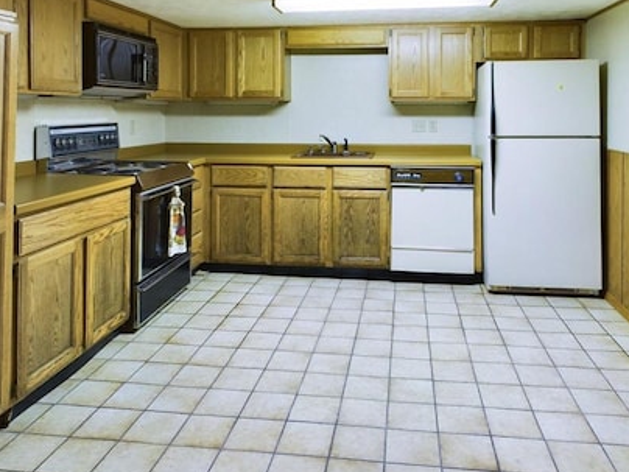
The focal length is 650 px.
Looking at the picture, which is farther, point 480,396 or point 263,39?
point 263,39

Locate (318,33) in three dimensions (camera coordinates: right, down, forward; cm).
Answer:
(4, -164, 540)

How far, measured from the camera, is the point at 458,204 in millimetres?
4900

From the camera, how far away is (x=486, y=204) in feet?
15.7

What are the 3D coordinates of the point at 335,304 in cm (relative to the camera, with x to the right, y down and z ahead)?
(15, 48, 450)

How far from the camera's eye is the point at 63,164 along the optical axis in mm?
4278

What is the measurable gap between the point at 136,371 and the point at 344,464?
140 cm

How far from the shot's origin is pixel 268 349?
3.54 m

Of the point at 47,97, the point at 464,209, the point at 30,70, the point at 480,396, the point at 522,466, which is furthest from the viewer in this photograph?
the point at 464,209

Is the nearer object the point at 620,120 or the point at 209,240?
the point at 620,120

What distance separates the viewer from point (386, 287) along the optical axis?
16.3ft

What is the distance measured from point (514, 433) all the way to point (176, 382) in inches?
62.0

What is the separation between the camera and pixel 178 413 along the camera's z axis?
8.98ft

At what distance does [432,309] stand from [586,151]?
1.54 meters

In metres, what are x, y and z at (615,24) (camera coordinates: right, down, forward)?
(1.99, -1.39, 4.29)

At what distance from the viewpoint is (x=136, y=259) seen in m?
3.86

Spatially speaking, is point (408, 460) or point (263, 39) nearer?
point (408, 460)

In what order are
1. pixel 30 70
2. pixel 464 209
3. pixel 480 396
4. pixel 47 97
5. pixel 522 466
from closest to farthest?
pixel 522 466 → pixel 480 396 → pixel 30 70 → pixel 47 97 → pixel 464 209

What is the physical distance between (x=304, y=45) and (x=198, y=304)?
7.69 ft

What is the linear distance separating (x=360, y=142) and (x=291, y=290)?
1.61m

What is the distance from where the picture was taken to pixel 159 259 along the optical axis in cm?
421

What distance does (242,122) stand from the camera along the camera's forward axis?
5922 mm

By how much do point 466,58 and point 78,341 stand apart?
3591 millimetres
